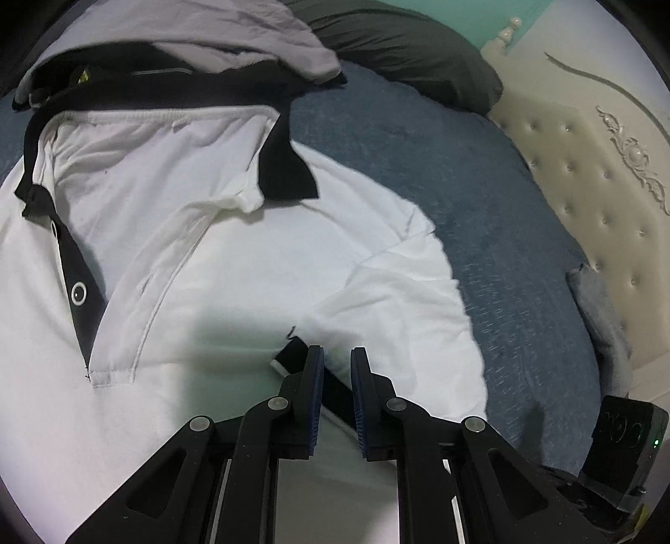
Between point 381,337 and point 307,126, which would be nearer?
point 381,337

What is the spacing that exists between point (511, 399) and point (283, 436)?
8.90 inches

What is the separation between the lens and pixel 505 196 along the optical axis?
0.399 m

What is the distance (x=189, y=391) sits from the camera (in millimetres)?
92

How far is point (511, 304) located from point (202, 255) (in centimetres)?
29.8

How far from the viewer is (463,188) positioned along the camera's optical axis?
1.078 feet

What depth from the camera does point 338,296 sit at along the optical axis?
0.143 m

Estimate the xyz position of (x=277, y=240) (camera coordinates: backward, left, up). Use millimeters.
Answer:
(-150, 35, 27)

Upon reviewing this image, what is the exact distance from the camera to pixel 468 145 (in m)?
0.453

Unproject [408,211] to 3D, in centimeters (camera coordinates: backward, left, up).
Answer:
(-21.0, -6.2, 6.4)

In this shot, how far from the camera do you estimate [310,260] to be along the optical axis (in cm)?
15.2

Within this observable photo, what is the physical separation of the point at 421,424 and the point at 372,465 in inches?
2.74

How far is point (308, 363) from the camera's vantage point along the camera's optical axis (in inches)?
4.07

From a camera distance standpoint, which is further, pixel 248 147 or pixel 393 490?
pixel 248 147

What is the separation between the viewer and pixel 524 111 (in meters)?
0.552

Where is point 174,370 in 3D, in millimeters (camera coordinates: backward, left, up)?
(-92, 71, -37)

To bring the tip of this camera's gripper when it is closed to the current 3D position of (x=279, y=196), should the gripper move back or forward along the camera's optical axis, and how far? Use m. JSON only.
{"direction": "forward", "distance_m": 0.031}

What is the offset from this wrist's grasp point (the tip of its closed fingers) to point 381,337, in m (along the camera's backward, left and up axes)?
(-0.009, -0.025, 0.006)

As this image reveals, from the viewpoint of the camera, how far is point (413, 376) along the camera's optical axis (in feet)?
0.458

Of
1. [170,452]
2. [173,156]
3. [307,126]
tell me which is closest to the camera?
[170,452]

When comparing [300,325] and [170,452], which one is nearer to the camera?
[170,452]

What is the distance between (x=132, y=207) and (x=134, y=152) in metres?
0.058

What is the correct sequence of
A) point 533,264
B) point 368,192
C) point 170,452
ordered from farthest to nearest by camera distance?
point 533,264 > point 368,192 > point 170,452

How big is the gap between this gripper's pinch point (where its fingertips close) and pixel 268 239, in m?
0.076

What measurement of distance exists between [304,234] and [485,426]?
14.3cm

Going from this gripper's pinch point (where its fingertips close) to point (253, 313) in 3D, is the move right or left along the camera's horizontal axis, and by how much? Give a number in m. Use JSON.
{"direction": "left", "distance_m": 0.040}

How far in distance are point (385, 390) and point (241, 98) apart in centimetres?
23.3
